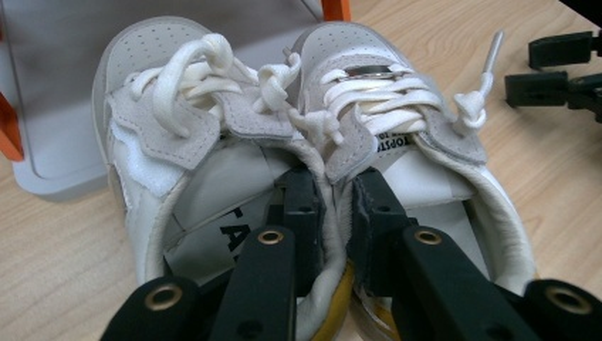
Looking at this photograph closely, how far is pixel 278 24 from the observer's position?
10.14 inches

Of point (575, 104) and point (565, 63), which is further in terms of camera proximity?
point (565, 63)

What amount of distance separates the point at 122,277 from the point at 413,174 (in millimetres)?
164

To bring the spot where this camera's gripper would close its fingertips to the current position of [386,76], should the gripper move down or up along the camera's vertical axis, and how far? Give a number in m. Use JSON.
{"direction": "up", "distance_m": 0.044}

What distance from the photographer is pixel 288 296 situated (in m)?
0.055

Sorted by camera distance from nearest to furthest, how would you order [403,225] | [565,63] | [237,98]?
[403,225]
[237,98]
[565,63]

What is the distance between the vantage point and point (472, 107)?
3.64 inches

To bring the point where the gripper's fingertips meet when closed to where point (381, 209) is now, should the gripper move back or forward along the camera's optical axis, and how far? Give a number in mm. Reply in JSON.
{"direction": "back", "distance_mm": 35}

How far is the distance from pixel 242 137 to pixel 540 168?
9.29 inches

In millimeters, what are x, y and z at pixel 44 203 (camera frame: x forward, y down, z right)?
(185, 20, -155)

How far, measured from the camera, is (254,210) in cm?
10.3

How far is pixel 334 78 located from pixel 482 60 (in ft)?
0.729

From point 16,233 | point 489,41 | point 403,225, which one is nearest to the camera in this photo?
point 403,225

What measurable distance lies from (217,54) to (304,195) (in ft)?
0.168

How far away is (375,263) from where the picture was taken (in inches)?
3.07

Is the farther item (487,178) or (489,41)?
(489,41)

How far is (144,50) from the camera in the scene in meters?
0.122

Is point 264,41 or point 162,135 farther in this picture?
point 264,41

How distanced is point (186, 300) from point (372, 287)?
46mm

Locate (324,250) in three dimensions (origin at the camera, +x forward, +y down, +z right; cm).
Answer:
(9.5, 2.5, 0.7)

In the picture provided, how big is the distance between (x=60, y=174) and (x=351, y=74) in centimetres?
18.1

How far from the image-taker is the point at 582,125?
24.7 centimetres

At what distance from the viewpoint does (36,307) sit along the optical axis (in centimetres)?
16.1

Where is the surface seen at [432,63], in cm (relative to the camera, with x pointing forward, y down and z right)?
(26.5, -9.3, 11.3)

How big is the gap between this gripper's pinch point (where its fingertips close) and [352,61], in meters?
0.056

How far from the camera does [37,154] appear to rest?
0.189 m

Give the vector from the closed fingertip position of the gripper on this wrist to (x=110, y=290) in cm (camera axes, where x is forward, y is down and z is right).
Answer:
(5.4, 5.8, -11.4)
